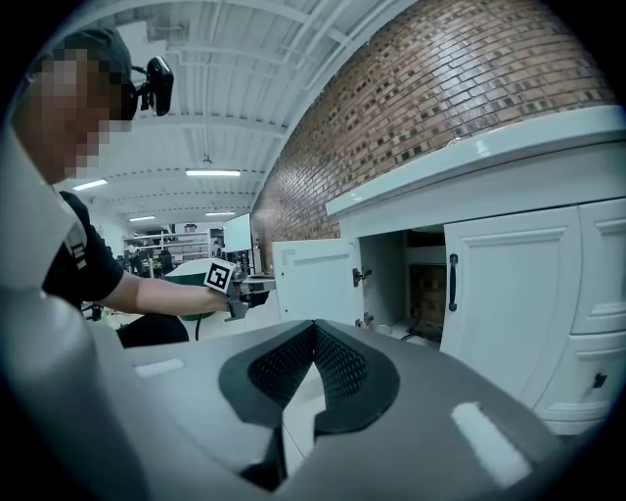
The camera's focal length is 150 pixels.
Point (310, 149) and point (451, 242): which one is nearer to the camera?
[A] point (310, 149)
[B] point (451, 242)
[B] point (451, 242)
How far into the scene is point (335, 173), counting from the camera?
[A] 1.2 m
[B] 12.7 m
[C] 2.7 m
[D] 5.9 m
[A] 1.2 m
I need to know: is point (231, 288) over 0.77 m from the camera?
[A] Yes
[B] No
[B] No
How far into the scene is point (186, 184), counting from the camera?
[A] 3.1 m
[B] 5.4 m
[A] 3.1 m
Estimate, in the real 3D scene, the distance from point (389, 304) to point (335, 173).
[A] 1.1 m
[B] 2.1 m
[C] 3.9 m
[A] 1.1 m
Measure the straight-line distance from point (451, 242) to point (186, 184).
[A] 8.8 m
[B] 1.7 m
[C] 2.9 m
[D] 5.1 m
[D] 5.1 m
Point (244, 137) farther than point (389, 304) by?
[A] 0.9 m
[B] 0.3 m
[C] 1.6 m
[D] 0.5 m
[C] 1.6 m
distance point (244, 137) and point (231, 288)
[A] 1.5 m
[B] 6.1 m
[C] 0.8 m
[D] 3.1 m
[D] 3.1 m
